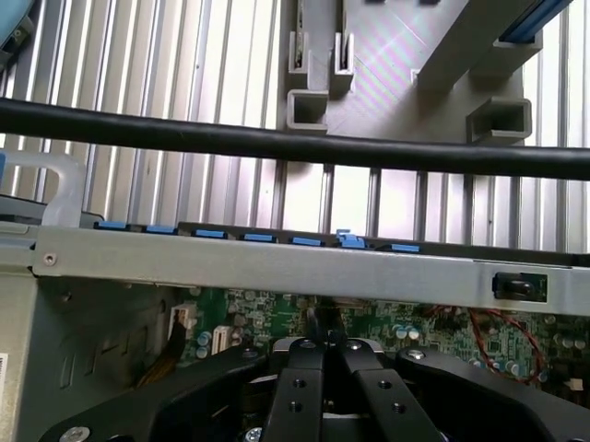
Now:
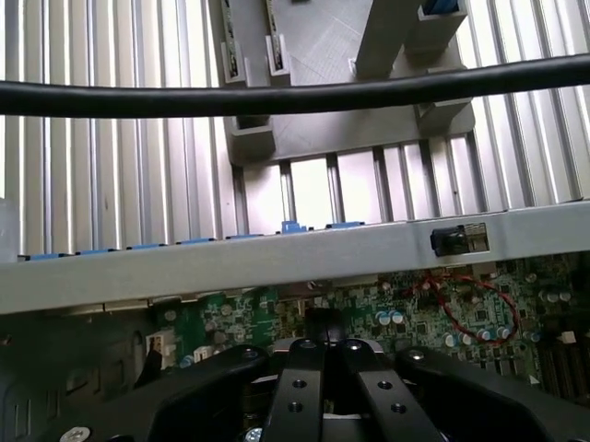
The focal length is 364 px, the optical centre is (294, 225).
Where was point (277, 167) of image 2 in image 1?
[321, 164]
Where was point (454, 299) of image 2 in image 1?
[471, 326]
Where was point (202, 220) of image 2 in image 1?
[238, 204]
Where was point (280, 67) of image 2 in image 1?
[345, 67]
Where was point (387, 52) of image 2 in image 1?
[453, 72]
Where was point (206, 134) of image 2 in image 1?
[258, 119]
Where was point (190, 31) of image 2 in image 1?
[258, 12]
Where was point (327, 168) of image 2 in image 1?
[370, 175]
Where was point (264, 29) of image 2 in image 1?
[333, 21]
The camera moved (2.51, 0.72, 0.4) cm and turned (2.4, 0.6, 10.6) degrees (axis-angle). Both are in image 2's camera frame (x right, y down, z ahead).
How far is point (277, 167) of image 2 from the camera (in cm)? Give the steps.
In image 1: (321, 164)
Lens distortion: small
Corrected for the turn = (321, 164) rotated by (-2.4, -0.6, -10.6) degrees = (307, 176)
Disparity in x = 307 - 277 = 30 px
Pixels from centre = 307 - 294 = 13 px
Depth = (focal length * move right - pixels from centre * move ahead) / disparity = (364 * 2.51 - 13 * 0.4) / 30 = (913.64 - 5.2) / 30 = 908.44 / 30 = 30.3 cm
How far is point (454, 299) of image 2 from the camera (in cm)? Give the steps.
In image 1: (471, 326)
Lens distortion: small
Corrected for the turn = (471, 326) rotated by (-2.4, -0.6, -10.6) degrees = (485, 308)
Disparity in x = 485 - 454 = 31 px
Pixels from centre = 485 - 294 = 191 px
Depth = (focal length * move right - pixels from centre * move ahead) / disparity = (364 * 2.51 - 191 * 0.4) / 31 = (913.64 - 76.4) / 31 = 837.24 / 31 = 27.0 cm
